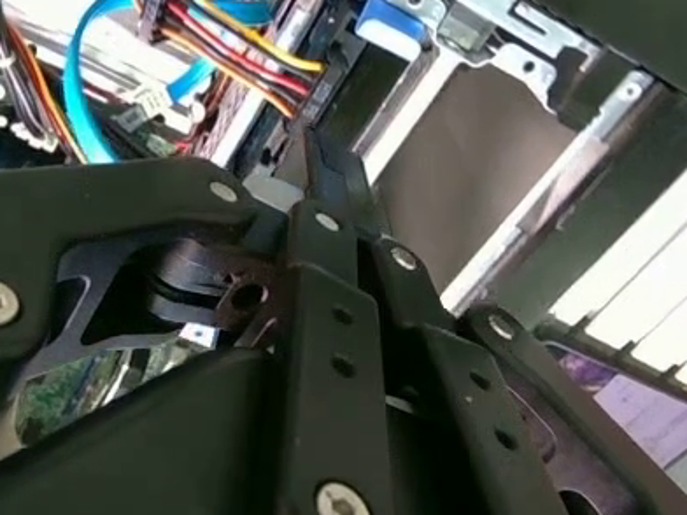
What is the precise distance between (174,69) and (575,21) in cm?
22.0

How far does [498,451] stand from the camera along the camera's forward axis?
8.5cm

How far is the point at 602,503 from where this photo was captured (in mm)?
103

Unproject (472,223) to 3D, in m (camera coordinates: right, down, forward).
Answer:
(0.047, -0.013, 0.262)

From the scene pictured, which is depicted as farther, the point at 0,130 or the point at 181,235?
the point at 0,130

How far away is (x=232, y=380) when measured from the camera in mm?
83

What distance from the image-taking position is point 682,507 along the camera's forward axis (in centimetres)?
10.0

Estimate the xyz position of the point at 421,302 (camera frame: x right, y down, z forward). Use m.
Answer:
(0.013, 0.007, 0.118)

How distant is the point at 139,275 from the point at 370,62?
0.104 meters

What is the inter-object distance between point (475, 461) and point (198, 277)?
5.1cm

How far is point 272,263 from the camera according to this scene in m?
0.113

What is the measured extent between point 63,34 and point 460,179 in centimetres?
20.2

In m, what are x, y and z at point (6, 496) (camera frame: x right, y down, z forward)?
(-0.028, 0.020, 0.056)

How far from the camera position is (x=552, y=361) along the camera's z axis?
0.121 meters

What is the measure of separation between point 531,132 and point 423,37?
0.081 m

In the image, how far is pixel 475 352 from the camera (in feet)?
0.342

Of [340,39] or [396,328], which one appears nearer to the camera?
[396,328]

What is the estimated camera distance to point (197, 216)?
10.3 cm

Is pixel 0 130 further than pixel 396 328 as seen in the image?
Yes

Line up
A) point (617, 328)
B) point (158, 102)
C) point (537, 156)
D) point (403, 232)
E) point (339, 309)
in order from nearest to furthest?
point (339, 309)
point (537, 156)
point (158, 102)
point (403, 232)
point (617, 328)

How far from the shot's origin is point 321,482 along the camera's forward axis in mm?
67

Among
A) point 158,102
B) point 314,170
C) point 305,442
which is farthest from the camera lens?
point 158,102

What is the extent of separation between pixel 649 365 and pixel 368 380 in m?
0.443
